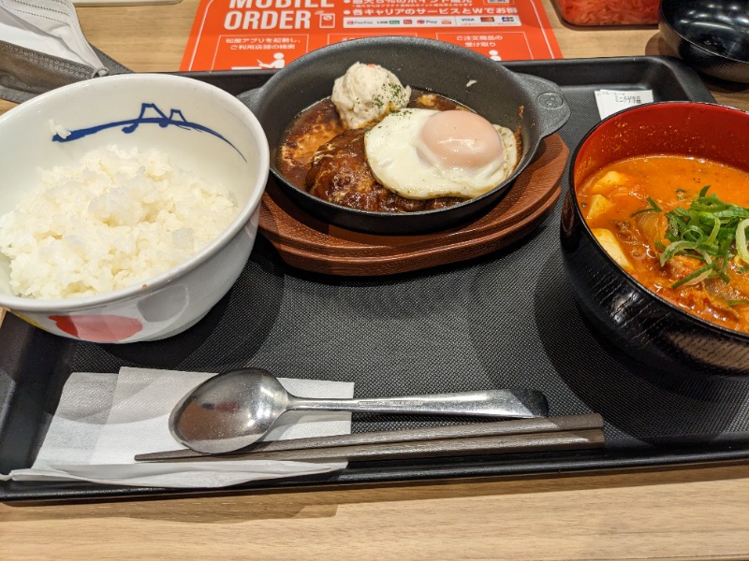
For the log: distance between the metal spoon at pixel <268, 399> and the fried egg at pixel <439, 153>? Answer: 0.180 m
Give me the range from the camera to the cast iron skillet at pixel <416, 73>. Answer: 0.473 m
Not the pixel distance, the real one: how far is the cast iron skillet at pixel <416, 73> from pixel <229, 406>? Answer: 0.268 m
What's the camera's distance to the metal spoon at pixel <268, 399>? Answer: 0.328 m
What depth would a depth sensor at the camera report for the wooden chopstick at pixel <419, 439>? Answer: 0.318 m
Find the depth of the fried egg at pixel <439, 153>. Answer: 0.411 m
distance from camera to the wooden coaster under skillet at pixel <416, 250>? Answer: 0.384 m
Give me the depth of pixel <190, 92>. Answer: 0.374 m
